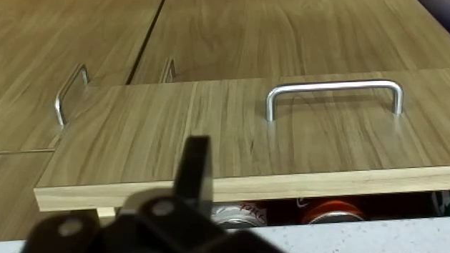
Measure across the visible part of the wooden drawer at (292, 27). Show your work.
Physical size ≈ 42.2 cm
Edge pixels: (151, 34), (435, 20)
Size in pixels = √((435 − 151)² + (34 − 20)²) = 284 px
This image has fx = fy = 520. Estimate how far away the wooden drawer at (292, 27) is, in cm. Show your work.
Distance = focal length × physical size / size in pixels = 520 × 42.2 / 284 = 77.3 cm
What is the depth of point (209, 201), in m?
0.149
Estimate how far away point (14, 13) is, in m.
0.909
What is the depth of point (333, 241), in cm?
34.6
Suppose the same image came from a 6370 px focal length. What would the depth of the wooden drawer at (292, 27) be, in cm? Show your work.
Distance = focal length × physical size / size in pixels = 6370 × 42.2 / 284 = 946.5 cm
